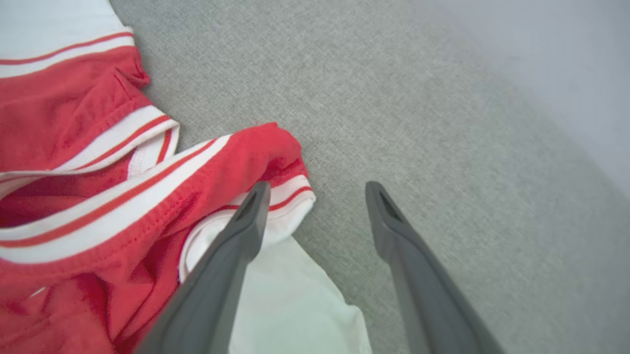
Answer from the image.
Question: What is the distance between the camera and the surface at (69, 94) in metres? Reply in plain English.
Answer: The depth of the surface at (69, 94) is 0.117 m.

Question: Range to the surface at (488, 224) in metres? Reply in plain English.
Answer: The photo places the surface at (488, 224) at a depth of 0.158 m.

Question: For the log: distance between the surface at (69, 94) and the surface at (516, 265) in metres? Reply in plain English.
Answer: Straight-line distance, the surface at (69, 94) to the surface at (516, 265): 0.285 m.

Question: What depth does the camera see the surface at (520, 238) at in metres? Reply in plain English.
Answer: From the lens, the surface at (520, 238) is about 0.161 m away.

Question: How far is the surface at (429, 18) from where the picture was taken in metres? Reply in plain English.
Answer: The photo places the surface at (429, 18) at a depth of 0.196 m.

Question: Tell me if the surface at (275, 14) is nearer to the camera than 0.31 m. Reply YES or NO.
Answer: YES

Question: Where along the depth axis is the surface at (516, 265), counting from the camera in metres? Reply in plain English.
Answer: The surface at (516, 265) is at a depth of 0.156 m.

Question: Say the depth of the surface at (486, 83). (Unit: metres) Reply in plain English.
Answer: The distance from the camera to the surface at (486, 83) is 0.190 m.

